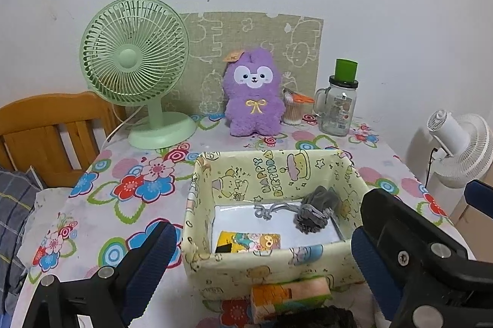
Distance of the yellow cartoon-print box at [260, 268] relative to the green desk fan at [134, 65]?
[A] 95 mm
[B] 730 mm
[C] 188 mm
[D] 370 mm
[D] 370 mm
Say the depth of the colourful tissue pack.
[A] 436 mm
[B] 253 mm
[B] 253 mm
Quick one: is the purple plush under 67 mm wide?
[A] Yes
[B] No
[B] No
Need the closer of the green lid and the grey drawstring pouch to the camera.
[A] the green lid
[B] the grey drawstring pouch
[B] the grey drawstring pouch
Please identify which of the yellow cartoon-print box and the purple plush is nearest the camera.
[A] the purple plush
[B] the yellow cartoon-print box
[B] the yellow cartoon-print box
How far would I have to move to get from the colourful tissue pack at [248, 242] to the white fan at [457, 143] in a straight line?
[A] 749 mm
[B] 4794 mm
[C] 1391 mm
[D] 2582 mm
[A] 749 mm
